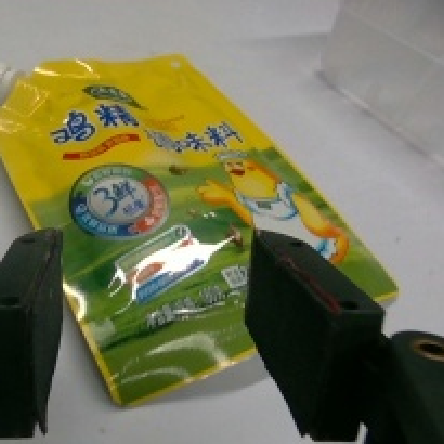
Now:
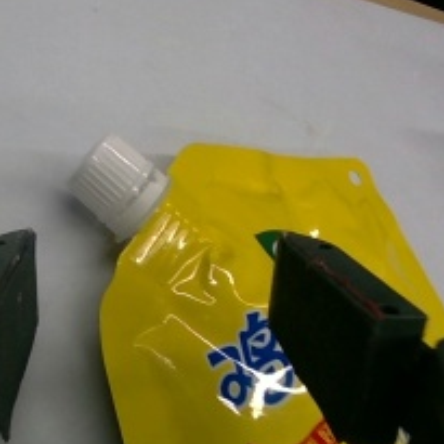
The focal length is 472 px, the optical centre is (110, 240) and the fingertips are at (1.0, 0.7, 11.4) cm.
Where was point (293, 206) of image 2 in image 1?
[122, 82]
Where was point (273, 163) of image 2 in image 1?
[108, 66]
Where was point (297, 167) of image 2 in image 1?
[128, 67]
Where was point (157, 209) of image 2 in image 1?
[17, 83]
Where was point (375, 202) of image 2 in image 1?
[189, 72]
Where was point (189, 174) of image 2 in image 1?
[43, 75]
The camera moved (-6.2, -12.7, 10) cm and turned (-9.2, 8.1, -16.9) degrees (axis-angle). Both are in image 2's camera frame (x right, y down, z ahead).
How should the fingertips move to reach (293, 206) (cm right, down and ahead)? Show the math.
Match in image 1: (122, 82)
Lens distortion: small
Corrected for the turn = (122, 82) rotated by (9.2, -8.1, 16.9) degrees = (115, -5)
Parallax in y = -5 - 206 = -211 px
Pixels from centre = -5 - 240 = -245 px
Depth = (focal length * move down - pixels from centre * move ahead) / parallax = (472 * (-12.7) - (-245) * 10) / (-211) = (-5994.4 - (-2450)) / (-211) = -3544.4 / (-211) = 16.8 cm
Right of the camera = (x - centre x) * depth / focal length = (293 - 110) * 16.8 / 472 = 6.5 cm
Down from the camera = (y - centre y) * depth / focal length = (206 - 240) * 16.8 / 472 = -1.2 cm
Offset = (right, down, depth) - fingertips = (6.5, -1.2, 16.8) - (1.0, 0.7, 11.4) = (5.5, -1.9, 5.4) cm
Would closing now pinch that exact spot? no
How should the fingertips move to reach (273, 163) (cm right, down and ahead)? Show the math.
Match in image 1: (108, 66)
Lens distortion: small
Corrected for the turn = (108, 66) rotated by (9.2, -8.1, 16.9) degrees = (106, -28)
Parallax in y = -28 - 163 = -191 px
Pixels from centre = -28 - 240 = -268 px
Depth = (focal length * move down - pixels from centre * move ahead) / parallax = (472 * (-12.7) - (-268) * 10) / (-191) = (-5994.4 - (-2680)) / (-191) = -3314.4 / (-191) = 17.4 cm
Right of the camera = (x - centre x) * depth / focal length = (273 - 110) * 17.4 / 472 = 6.0 cm
Down from the camera = (y - centre y) * depth / focal length = (163 - 240) * 17.4 / 472 = -2.8 cm
Offset = (right, down, depth) - fingertips = (6.0, -2.8, 17.4) - (1.0, 0.7, 11.4) = (5.0, -3.5, 6.0) cm
Would closing now pinch that exact spot? no
